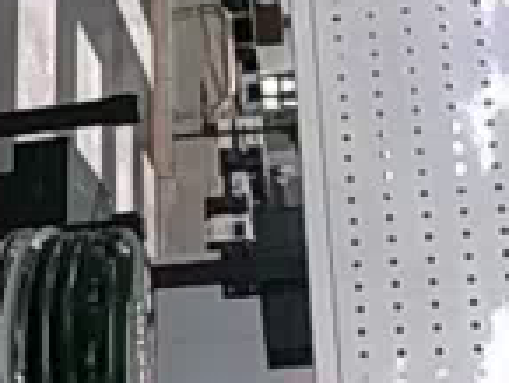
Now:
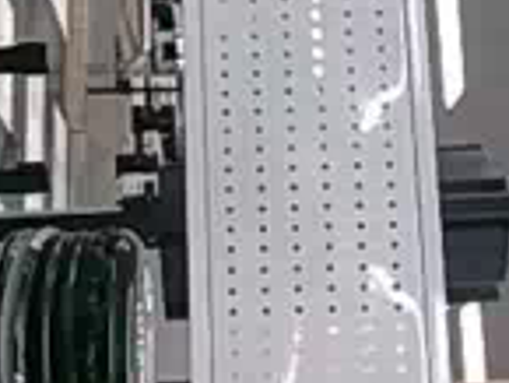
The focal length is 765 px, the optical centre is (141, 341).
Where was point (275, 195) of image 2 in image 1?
[405, 224]
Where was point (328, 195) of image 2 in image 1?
[466, 221]
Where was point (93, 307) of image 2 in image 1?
moved
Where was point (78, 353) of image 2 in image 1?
moved
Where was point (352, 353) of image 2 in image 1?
out of view
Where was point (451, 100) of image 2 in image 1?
out of view
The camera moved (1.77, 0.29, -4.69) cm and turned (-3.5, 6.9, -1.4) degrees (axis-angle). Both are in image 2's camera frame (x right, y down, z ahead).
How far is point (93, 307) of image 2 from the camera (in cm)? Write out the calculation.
Same point in image 1: it moved, so can't triangulate
Estimated depth ≈ 10.9 cm
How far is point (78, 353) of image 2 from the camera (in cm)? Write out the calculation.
Same point in image 1: it moved, so can't triangulate
Estimated depth ≈ 10.7 cm
